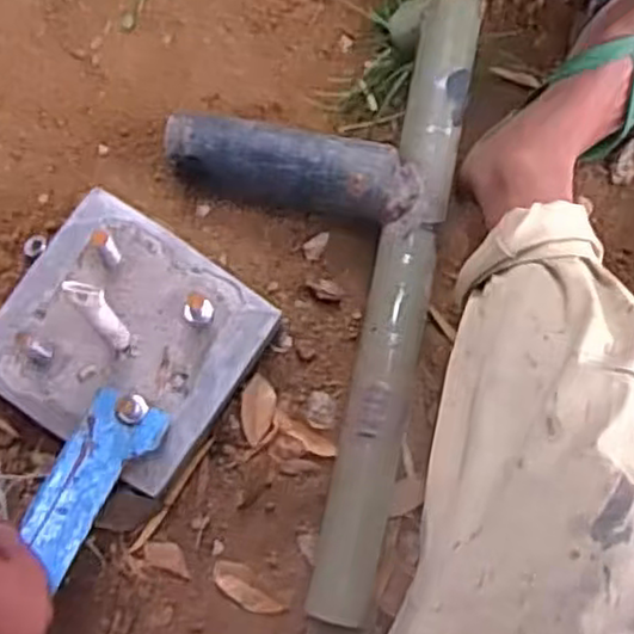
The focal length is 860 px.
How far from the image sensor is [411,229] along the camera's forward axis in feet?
2.607

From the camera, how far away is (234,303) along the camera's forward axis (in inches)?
30.41

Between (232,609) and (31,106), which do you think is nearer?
(232,609)

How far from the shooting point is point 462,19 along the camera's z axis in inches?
33.10

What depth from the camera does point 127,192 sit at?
0.882 metres

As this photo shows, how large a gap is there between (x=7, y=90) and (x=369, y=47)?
1.280 feet

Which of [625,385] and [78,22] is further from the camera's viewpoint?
[78,22]

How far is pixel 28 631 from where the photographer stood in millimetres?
594

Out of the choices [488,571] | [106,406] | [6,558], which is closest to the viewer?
[488,571]

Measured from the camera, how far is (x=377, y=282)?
805 mm

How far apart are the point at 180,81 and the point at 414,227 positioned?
1.058ft

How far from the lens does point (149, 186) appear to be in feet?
2.918

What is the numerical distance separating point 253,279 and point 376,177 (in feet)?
0.515

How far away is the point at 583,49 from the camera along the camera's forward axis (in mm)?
804

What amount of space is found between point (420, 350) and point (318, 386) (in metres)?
0.103

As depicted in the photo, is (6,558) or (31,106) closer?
(6,558)

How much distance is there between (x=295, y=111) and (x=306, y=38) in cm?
8.6

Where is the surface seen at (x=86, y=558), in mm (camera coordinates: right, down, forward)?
(-206, 215, 769)

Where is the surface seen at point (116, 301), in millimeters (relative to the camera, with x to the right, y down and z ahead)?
(-179, -14, 766)

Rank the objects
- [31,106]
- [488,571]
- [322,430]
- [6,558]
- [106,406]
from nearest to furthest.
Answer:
[488,571]
[6,558]
[106,406]
[322,430]
[31,106]

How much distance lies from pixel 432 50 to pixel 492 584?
526 mm

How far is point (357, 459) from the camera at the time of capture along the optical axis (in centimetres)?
75.9

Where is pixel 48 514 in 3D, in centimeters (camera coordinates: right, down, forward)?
(-21.2, 15.6, 67.9)
